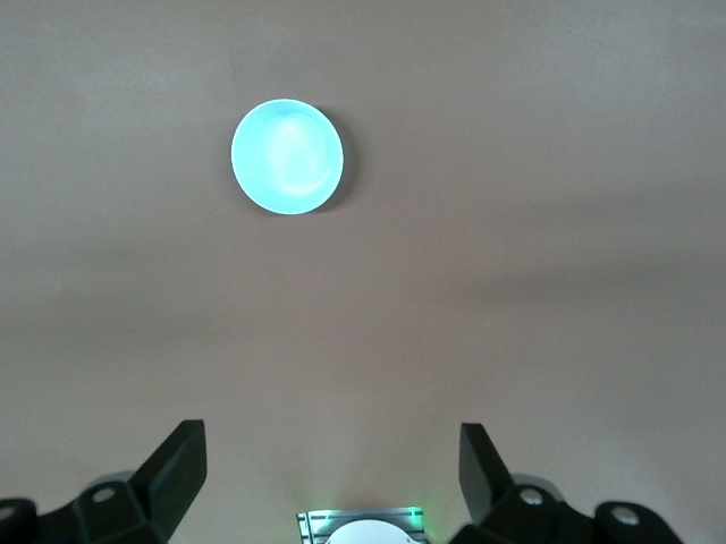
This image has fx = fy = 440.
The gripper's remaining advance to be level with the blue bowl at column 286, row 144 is 0.358 meters.
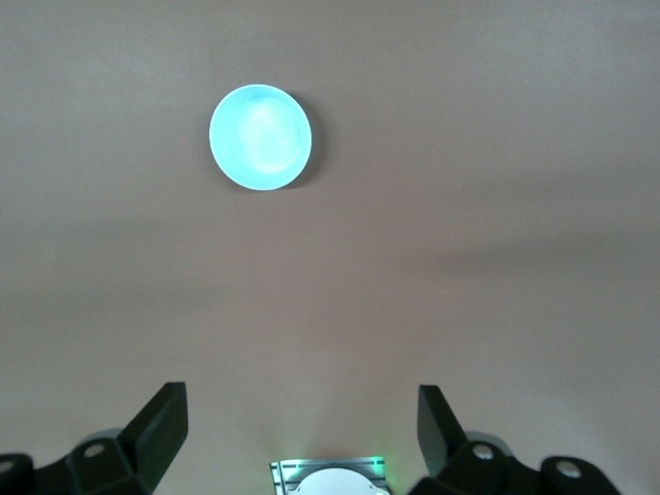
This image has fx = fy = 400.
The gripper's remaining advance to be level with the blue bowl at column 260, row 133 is 0.358 meters.
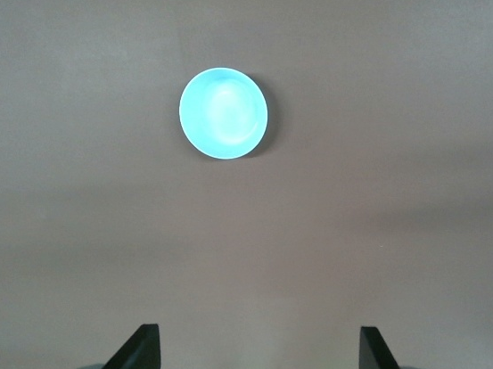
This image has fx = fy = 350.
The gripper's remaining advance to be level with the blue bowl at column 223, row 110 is 0.359 meters.
